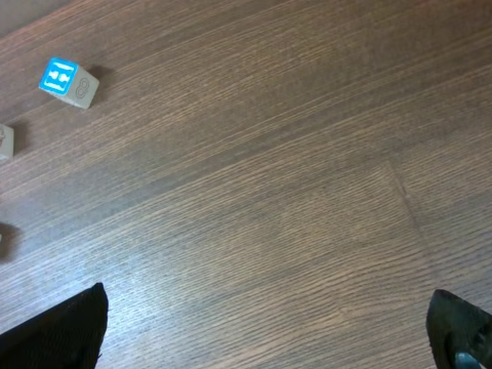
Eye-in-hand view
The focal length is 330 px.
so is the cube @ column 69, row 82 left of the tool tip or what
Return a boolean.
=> true
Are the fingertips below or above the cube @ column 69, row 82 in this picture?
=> below
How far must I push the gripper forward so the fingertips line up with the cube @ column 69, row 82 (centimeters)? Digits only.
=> 22.3
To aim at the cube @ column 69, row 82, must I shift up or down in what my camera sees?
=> up
